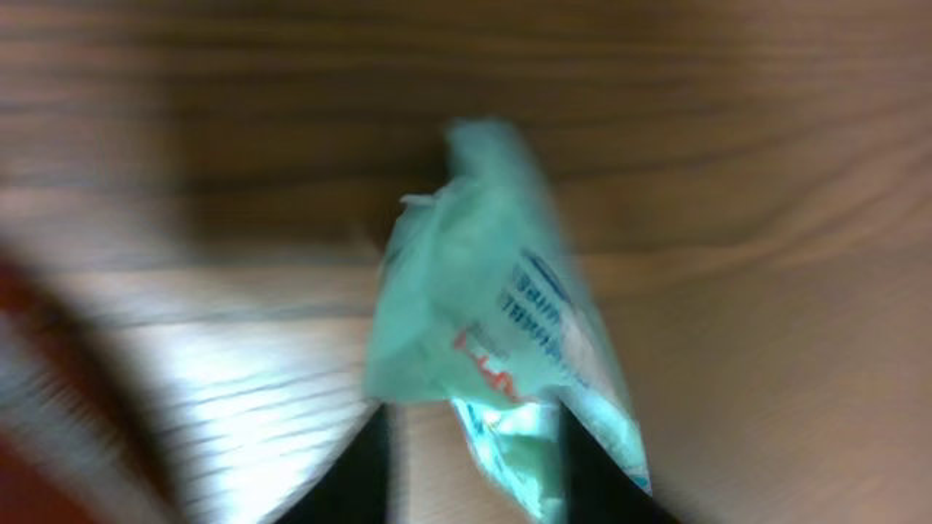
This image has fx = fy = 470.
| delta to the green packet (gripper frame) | 0.7cm right, 0.8cm up, 2.0cm forward. |
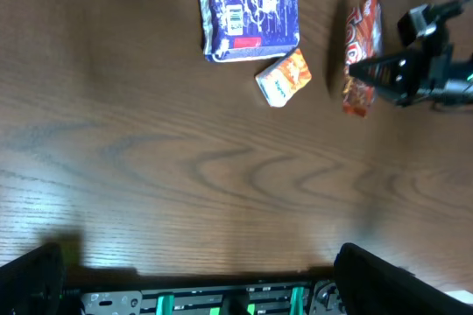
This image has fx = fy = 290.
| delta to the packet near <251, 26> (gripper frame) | 6.6cm right, 6.4cm up, 31.2cm forward. |
